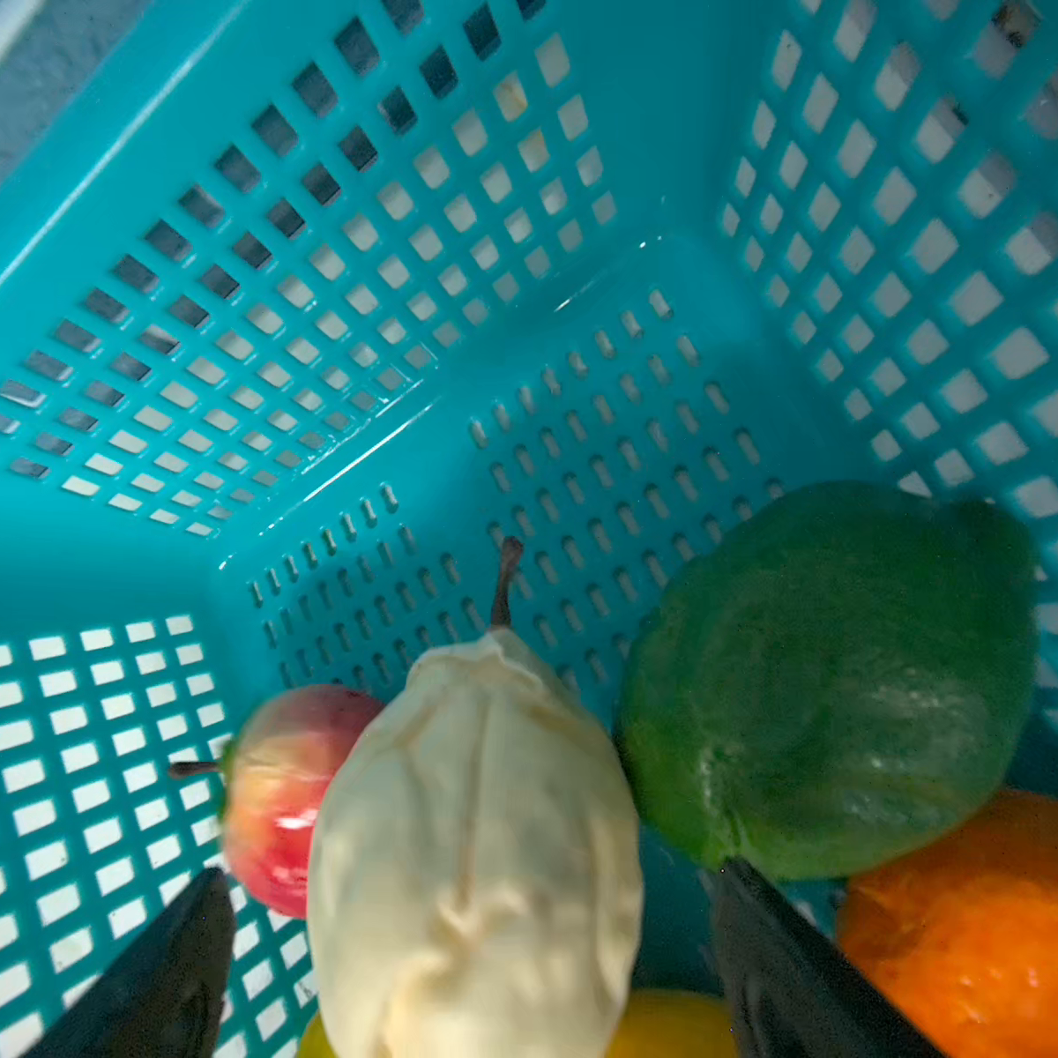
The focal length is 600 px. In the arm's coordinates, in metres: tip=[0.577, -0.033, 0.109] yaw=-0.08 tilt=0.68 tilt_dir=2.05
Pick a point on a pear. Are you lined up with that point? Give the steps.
Pear: pixel (473, 825)
Where the gripper would land if lowered vertically: (462, 884)
Error right in the image ≈ 0.000 m
Error up in the image ≈ 0.007 m
Image right, in the arm's axes = (cos(yaw), sin(yaw)) = (cos(-0.08), sin(-0.08)) = (0.997, -0.080)
Image up, in the arm's axes = (-sin(yaw), cos(yaw)) = (0.080, 0.997)
Move = error right × image right + error up × image up = 0.000 × (0.997, -0.080) + 0.007 × (0.080, 0.997) = (0.001, 0.007) m
Goal = tip + move = (0.577, -0.033) + (0.001, 0.007) = (0.578, -0.026) m
Distance to move = √(0.001² + 0.007²) = 0.007 m
Lined up (within 0.02 m)? 0.007 < 0.02, so yes
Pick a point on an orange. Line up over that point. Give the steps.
Orange: pixel (1049, 924)
Where the gripper would land if lowered vertically: (462, 884)
Error right in the image ≈ 0.090 m
Error up in the image ≈ -0.009 m
Image right, in the arm's axes = (cos(yaw), sin(yaw)) = (cos(-0.08), sin(-0.08)) = (0.997, -0.080)
Image up, in the arm's axes = (-sin(yaw), cos(yaw)) = (0.080, 0.997)
Move = error right × image right + error up × image up = 0.090 × (0.997, -0.080) + (-0.009) × (0.080, 0.997) = (0.089, -0.016) m
Goal = tip + move = (0.577, -0.033) + (0.089, -0.016) = (0.666, -0.049) m
Distance to move = √(0.089² + (-0.016)²) = 0.090 m
Already lined up (within 0.02 m)? 0.090 ≥ 0.02, so no
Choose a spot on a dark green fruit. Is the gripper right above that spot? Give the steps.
Dark green fruit: pixel (830, 677)
Where the gripper would land if lowered vertically: (462, 884)
Error right in the image ≈ 0.057 m
Error up in the image ≈ 0.032 m
Image right, in the arm's axes = (cos(yaw), sin(yaw)) = (cos(-0.08), sin(-0.08)) = (0.997, -0.080)
Image up, in the arm's axes = (-sin(yaw), cos(yaw)) = (0.080, 0.997)
Move = error right × image right + error up × image up = 0.057 × (0.997, -0.080) + 0.032 × (0.080, 0.997) = (0.059, 0.027) m
Goal = tip + move = (0.577, -0.033) + (0.059, 0.027) = (0.636, -0.006) m
Distance to move = √(0.059² + 0.027²) = 0.065 m
Lined up (within 0.02 m)? 0.065 ≥ 0.02, so no
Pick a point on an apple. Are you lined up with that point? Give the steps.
Apple: pixel (284, 796)
Where the gripper would land if lowered vertically: (462, 884)
Error right in the image ≈ -0.060 m
Error up in the image ≈ -0.001 m
Image right, in the arm's axes = (cos(yaw), sin(yaw)) = (cos(-0.08), sin(-0.08)) = (0.997, -0.080)
Image up, in the arm's axes = (-sin(yaw), cos(yaw)) = (0.080, 0.997)
Move = error right × image right + error up × image up = -0.060 × (0.997, -0.080) + (-0.001) × (0.080, 0.997) = (-0.060, 0.004) m
Goal = tip + move = (0.577, -0.033) + (-0.060, 0.004) = (0.517, -0.029) m
Distance to move = √((-0.060)² + 0.004²) = 0.060 m
Lined up (within 0.02 m)? 0.060 ≥ 0.02, so no
